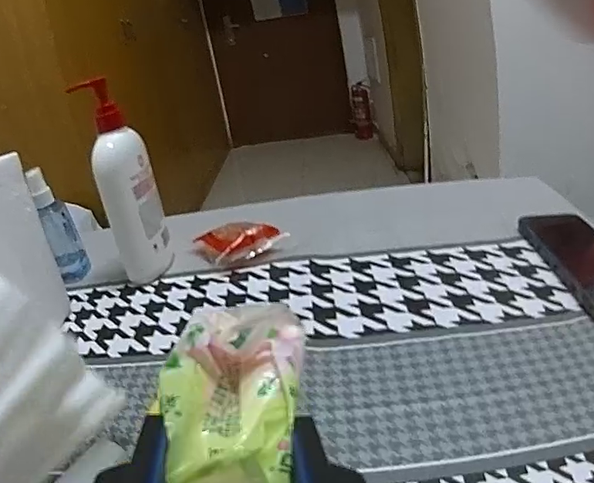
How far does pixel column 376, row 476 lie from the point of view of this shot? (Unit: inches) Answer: Roughly 8.6 inches.
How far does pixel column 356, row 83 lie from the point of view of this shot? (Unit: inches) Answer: Roughly 146.0 inches.
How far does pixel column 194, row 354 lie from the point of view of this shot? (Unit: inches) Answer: Roughly 4.9 inches.
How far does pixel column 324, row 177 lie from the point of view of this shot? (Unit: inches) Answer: Roughly 117.7 inches.
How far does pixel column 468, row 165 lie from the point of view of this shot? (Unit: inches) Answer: Roughly 63.7 inches.
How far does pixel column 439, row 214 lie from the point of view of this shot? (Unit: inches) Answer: Roughly 19.4 inches.
